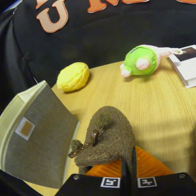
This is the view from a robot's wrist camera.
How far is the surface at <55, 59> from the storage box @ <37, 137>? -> The distance is about 78.8 cm.
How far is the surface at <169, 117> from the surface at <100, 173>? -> The distance is about 21.6 cm.
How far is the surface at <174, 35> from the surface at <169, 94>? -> The distance is about 46.4 cm.
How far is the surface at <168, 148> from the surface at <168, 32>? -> The distance is about 63.0 cm.
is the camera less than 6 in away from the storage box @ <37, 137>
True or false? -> false
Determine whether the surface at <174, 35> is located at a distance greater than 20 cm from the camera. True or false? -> true
